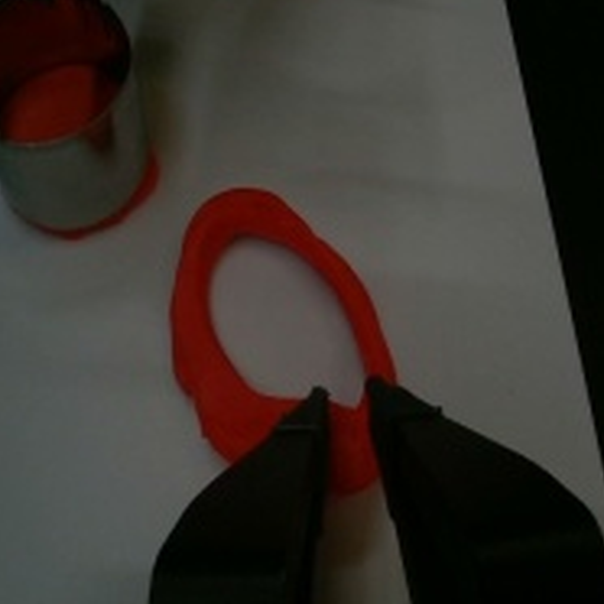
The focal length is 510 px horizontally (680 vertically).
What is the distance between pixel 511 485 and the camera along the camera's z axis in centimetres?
8.1

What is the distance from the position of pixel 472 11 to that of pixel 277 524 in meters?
0.257

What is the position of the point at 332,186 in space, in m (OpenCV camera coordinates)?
(0.013, -0.036, 0.215)

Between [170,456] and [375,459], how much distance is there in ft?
0.217

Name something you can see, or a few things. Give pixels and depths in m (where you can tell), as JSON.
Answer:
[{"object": "cutter", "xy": [53, 108], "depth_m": 0.176}, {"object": "red dough ring", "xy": [271, 303]}, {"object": "white cutting board", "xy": [443, 134], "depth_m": 0.232}]

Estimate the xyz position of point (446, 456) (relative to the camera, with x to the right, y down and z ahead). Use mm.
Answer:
(27, 22, 93)

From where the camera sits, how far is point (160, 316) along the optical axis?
186mm

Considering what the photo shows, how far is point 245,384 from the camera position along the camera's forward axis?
167 millimetres

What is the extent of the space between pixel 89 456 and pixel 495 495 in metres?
0.132

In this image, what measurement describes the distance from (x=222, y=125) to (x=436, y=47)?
11.4 centimetres

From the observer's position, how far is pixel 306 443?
107 mm

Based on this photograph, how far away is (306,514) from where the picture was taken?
0.096 metres

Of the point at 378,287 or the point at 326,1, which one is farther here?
the point at 326,1

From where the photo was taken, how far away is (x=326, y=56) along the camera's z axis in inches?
9.68

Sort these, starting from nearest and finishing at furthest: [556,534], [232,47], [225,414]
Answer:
[556,534] < [225,414] < [232,47]

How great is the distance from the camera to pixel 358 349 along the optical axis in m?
0.180

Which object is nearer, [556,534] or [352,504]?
[556,534]

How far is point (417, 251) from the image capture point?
205 mm
